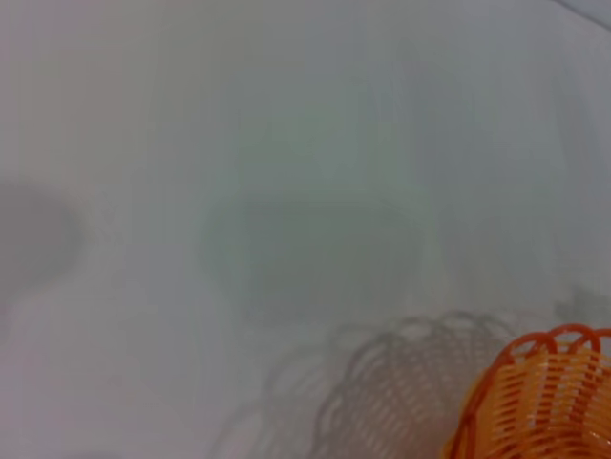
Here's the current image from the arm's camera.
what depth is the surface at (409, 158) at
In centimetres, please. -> 33.1 centimetres.
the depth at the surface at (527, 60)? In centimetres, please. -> 44.3 centimetres.
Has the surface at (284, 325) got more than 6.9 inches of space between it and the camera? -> Yes.
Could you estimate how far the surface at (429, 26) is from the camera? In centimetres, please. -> 38.2 centimetres.
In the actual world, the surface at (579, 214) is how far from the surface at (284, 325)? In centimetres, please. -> 26.4 centimetres.
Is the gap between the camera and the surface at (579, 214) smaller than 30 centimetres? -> No.
